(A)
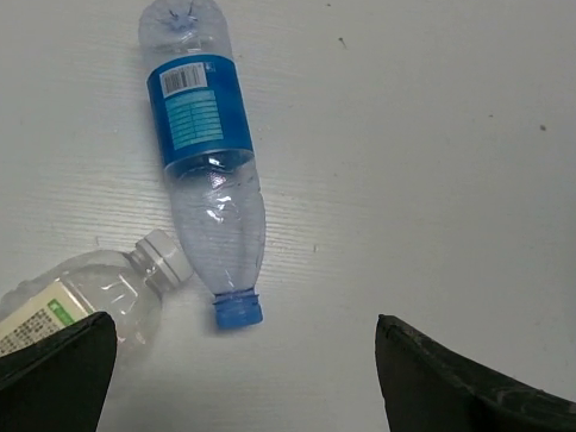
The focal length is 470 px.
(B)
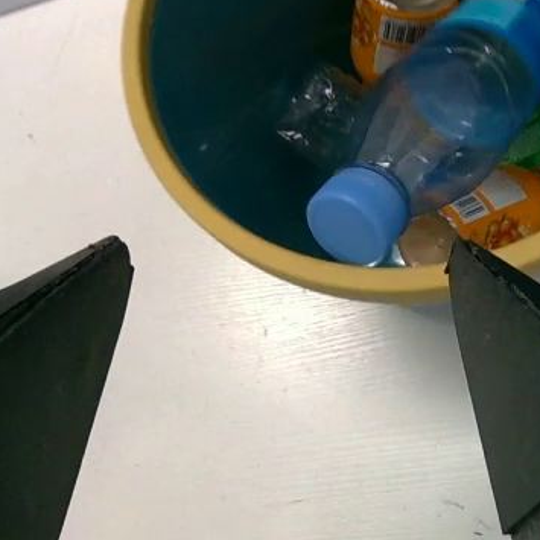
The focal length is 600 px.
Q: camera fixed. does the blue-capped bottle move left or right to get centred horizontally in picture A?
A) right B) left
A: A) right
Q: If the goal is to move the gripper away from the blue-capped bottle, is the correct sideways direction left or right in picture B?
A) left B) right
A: A) left
